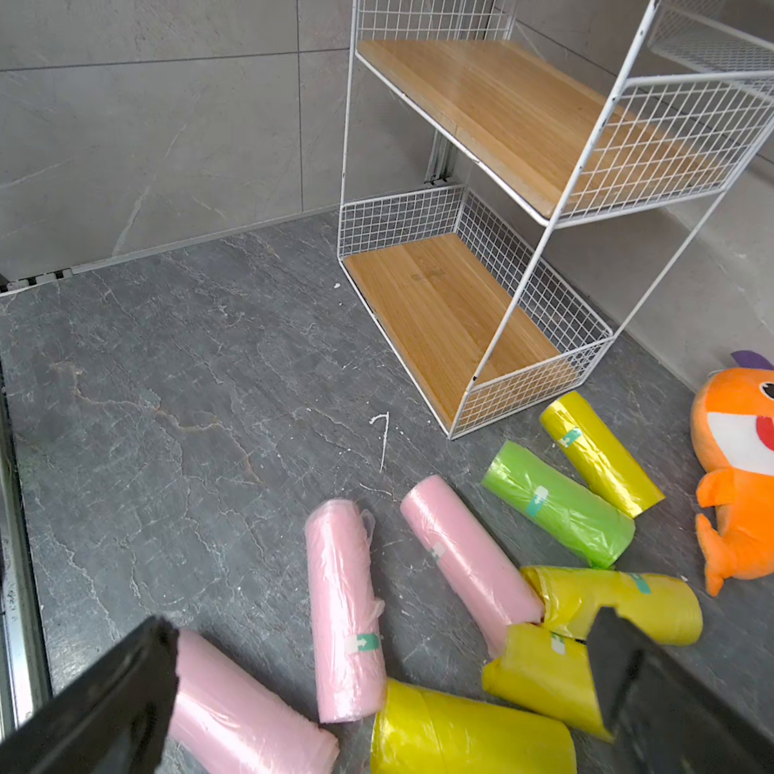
Input: Identify which of the green roll seen at 569,511 and the pink roll seen at 483,576 is farther from the gripper's fingertips.
Output: green roll
Input: Compared to the pink roll seen at 483,576, is the yellow roll seen at 616,479 more to the left or to the right in this photo?
Output: right
Input: Does a forward move of 0.1 m leave the gripper's fingertips short of the yellow roll seen at 616,479? (Y/N)
Output: Y
